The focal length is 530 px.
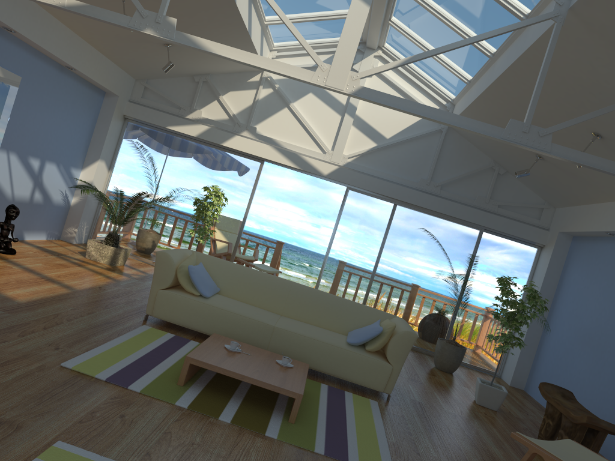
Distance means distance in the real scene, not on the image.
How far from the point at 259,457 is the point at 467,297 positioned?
4775 millimetres

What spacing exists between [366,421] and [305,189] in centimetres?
1077

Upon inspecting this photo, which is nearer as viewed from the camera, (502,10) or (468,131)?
(468,131)

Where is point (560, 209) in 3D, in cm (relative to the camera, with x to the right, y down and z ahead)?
(352, -29, 743)

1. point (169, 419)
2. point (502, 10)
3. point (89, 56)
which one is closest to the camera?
point (169, 419)

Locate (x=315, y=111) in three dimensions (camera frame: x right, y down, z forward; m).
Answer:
(0.11, -1.75, 7.82)

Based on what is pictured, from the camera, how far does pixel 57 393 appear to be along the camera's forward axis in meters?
2.84

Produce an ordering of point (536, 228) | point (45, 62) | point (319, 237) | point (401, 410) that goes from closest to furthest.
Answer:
1. point (401, 410)
2. point (45, 62)
3. point (536, 228)
4. point (319, 237)

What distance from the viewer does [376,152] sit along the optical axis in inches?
306

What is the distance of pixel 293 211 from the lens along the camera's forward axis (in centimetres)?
1438

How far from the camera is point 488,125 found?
3.75m

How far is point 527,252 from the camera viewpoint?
7.67 meters

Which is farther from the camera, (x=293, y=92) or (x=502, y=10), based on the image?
(x=293, y=92)

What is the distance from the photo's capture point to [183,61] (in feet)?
23.8

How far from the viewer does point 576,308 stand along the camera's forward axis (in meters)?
6.52

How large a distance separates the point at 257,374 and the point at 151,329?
1399 millimetres

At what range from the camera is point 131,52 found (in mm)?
6796

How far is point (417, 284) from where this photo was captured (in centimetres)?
770

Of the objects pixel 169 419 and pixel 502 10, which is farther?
pixel 502 10

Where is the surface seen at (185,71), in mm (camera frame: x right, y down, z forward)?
(-1757, -2295, 7694)

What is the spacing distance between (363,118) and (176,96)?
280 centimetres

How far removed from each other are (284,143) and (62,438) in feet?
19.3

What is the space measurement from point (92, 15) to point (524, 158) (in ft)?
17.1
